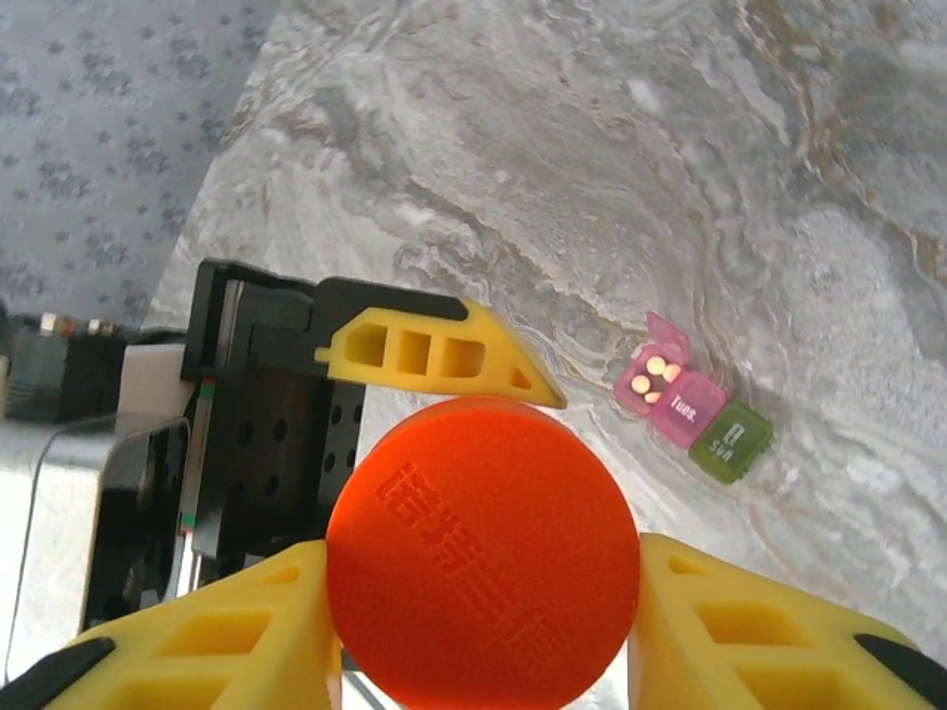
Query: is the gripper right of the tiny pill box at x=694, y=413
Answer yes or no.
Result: no
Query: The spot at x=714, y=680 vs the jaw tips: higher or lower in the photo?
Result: lower
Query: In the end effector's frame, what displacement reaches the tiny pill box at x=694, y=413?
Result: 123 millimetres right, 96 millimetres down and 211 millimetres forward
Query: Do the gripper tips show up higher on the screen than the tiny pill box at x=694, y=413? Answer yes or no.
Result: no
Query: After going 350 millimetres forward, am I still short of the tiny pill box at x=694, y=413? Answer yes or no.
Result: no
